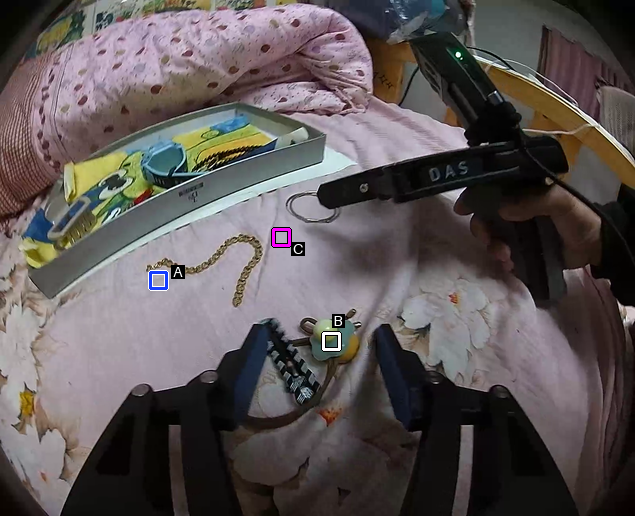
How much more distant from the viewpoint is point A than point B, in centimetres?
Around 3.3 cm deeper.

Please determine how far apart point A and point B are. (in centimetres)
Around 12.7 cm.

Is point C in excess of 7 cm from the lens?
Yes.

